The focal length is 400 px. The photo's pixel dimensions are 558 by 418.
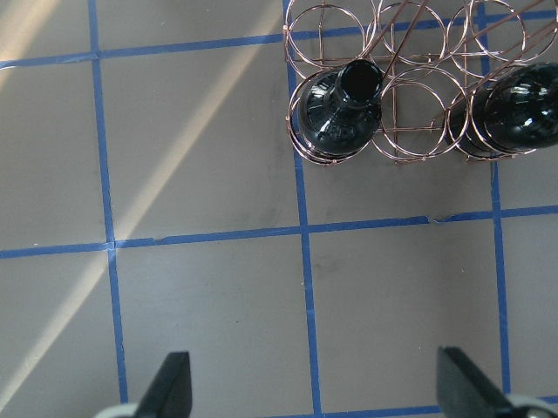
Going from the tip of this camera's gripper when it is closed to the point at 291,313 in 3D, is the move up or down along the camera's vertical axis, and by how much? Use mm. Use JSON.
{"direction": "down", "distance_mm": 74}

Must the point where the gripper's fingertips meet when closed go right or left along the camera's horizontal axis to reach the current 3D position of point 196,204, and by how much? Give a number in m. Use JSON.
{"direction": "left", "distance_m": 0.120}

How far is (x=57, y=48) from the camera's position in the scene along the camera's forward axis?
1.642 ft

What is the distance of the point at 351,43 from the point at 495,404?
0.459 m

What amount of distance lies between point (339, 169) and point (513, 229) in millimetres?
225

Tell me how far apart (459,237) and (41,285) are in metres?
0.526

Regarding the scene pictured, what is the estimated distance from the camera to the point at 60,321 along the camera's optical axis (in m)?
0.510

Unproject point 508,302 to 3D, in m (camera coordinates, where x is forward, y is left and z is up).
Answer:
(0.494, -0.276, -0.118)

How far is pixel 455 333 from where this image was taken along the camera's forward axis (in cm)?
49.7

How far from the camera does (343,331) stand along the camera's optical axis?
501 millimetres

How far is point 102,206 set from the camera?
0.505 metres

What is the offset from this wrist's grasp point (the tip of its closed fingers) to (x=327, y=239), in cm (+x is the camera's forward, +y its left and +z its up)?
(33.9, -4.3, 1.9)

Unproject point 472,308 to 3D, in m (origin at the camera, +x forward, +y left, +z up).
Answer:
(0.496, -0.233, -0.126)

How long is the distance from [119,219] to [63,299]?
12.5 cm

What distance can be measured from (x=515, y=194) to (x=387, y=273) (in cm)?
18.3

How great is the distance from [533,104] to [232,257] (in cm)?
35.2

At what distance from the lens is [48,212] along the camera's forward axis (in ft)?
1.662

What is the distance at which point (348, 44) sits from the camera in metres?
0.491

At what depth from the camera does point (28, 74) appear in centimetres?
50.2

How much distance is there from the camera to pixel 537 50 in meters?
0.487

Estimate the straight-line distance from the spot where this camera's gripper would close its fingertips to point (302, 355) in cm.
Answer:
36.6

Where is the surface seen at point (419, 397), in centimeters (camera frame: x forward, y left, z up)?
(50.0, -16.9, -23.8)
